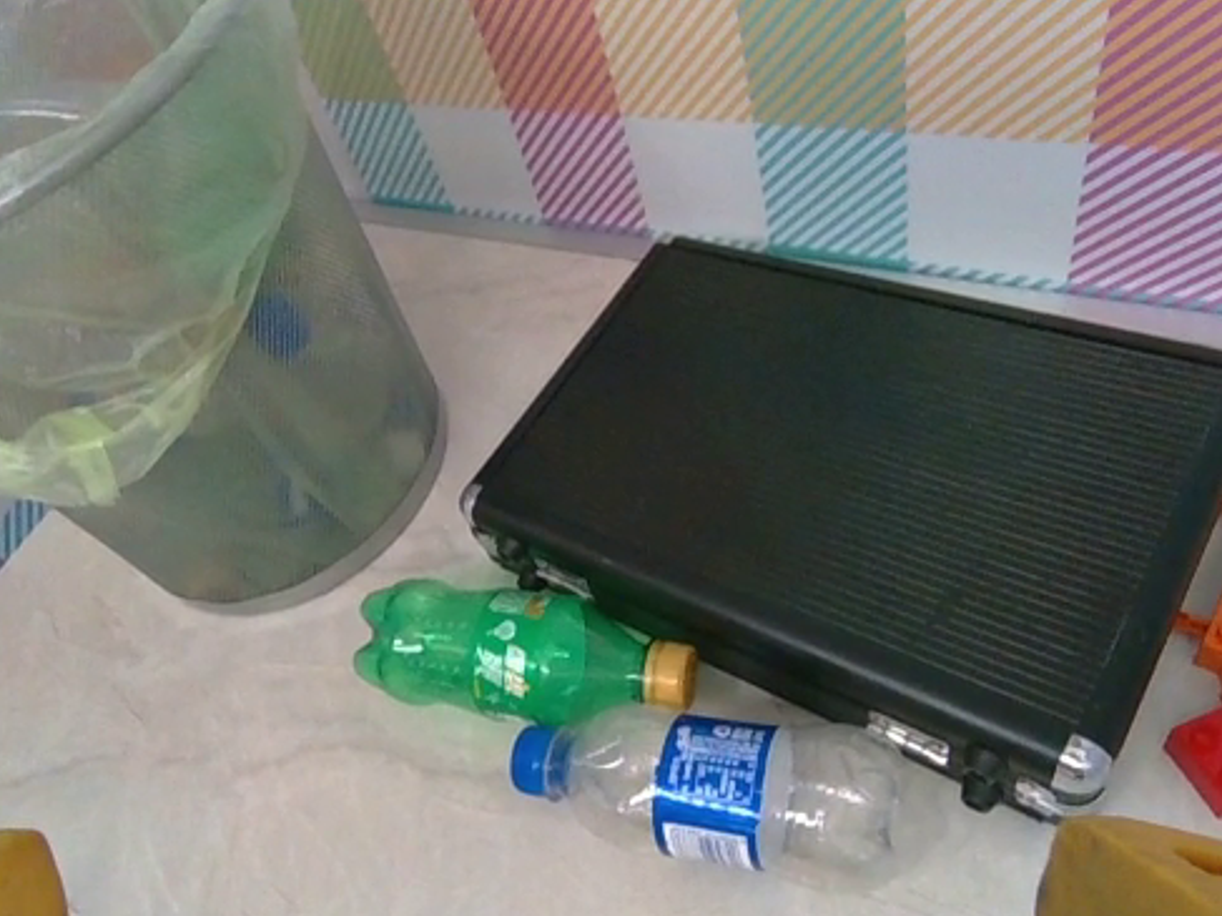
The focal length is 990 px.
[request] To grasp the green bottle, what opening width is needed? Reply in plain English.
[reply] Approximately 0.057 m.
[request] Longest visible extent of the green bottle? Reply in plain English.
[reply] About 0.151 m, I think.
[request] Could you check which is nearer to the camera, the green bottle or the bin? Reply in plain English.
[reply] Closer: the bin
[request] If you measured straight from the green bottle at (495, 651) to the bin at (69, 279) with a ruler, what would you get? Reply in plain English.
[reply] Just about 0.226 m.
